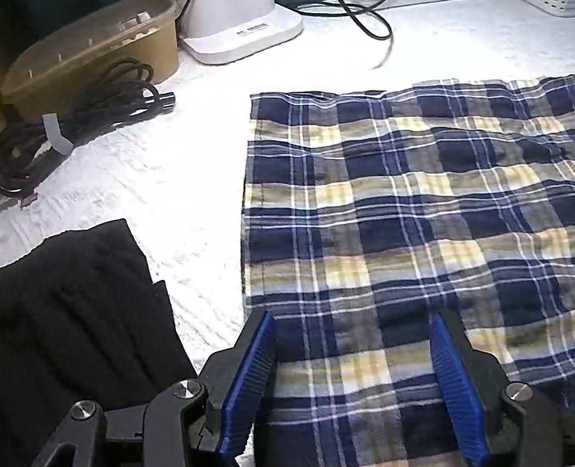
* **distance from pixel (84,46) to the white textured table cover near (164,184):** 14.4 centimeters
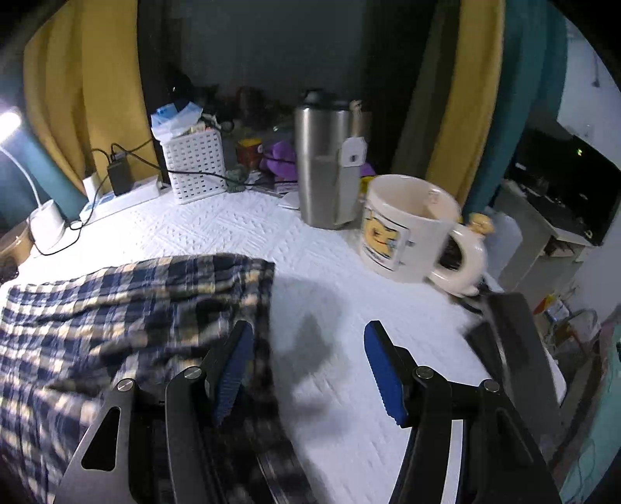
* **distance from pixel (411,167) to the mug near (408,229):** 43.5 centimeters
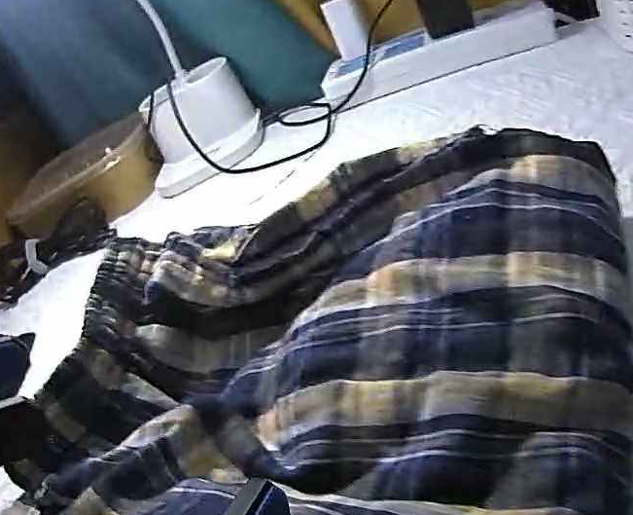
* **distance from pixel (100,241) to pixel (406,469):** 40.9 centimeters
